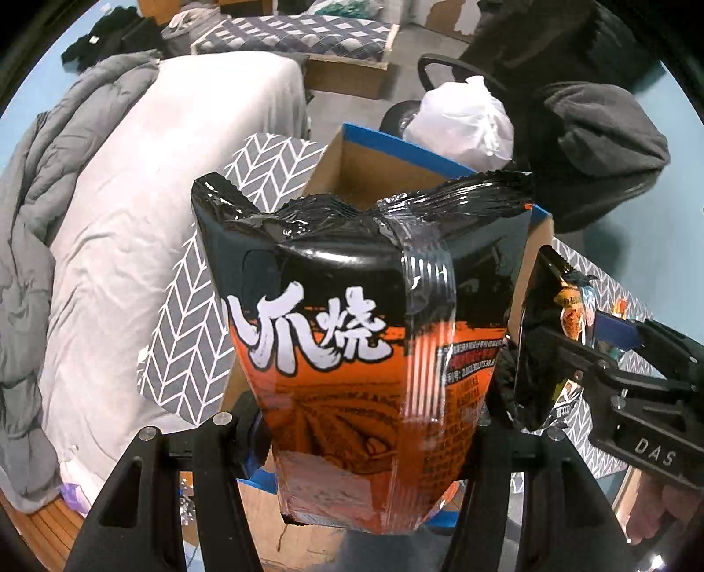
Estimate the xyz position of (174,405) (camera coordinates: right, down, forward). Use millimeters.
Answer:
(-192, 119, 230)

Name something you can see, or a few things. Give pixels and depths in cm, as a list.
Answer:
- orange bag (352, 330): 5.6 cm

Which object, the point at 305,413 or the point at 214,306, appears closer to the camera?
the point at 305,413

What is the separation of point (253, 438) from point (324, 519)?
41mm

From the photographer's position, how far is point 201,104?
0.590m

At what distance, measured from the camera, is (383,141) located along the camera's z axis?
0.205 meters

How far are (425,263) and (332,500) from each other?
0.078 meters

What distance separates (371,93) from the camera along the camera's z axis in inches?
44.66

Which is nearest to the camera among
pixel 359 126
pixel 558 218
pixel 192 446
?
pixel 192 446

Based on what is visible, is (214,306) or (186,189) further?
(186,189)

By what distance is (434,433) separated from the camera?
0.060 metres

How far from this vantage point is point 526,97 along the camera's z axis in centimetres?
45.5

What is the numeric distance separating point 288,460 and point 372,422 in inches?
1.24

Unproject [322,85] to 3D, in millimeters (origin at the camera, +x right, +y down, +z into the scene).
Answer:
(-145, -1113, 1101)

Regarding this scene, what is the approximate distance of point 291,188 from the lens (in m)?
0.300

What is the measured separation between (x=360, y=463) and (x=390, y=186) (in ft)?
0.843

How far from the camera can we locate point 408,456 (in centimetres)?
6.2

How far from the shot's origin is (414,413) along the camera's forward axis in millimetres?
59
